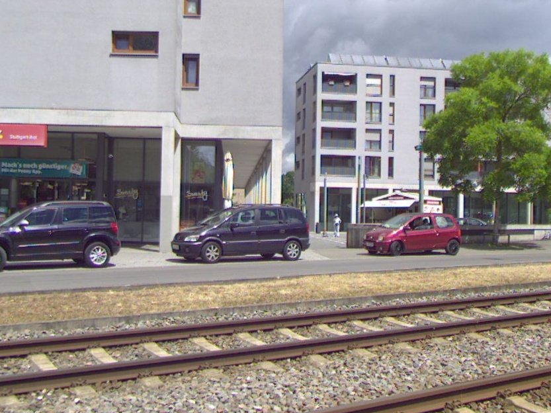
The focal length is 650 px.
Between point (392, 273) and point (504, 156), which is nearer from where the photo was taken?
point (392, 273)

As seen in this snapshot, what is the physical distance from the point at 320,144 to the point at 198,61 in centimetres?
4303

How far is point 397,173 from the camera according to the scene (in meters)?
69.5

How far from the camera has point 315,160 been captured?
223ft

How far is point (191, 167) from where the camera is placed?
2718cm

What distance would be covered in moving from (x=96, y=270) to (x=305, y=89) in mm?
59142

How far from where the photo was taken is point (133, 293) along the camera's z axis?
10.5 m

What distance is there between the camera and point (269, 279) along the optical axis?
12.6m

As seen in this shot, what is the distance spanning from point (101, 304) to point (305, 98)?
210ft

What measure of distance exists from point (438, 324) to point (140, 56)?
1665cm

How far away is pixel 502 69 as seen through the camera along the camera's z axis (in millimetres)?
26323

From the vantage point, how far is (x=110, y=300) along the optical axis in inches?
383

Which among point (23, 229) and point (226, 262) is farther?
point (226, 262)

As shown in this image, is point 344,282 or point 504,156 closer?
point 344,282

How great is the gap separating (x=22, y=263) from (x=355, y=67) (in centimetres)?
5632

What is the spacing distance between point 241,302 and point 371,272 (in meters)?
5.08

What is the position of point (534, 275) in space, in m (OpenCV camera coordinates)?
(5.45, 1.39, 13.99)

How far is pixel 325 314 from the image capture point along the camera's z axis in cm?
944

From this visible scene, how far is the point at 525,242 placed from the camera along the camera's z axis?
87.4ft

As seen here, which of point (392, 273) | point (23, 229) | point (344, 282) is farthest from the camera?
point (23, 229)

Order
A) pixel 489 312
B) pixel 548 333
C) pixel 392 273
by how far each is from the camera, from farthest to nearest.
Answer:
pixel 392 273 → pixel 489 312 → pixel 548 333

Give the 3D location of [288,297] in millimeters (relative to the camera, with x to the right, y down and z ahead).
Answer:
(188, 1338, 10095)

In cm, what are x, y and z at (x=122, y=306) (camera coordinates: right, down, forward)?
(-217, 136, 917)
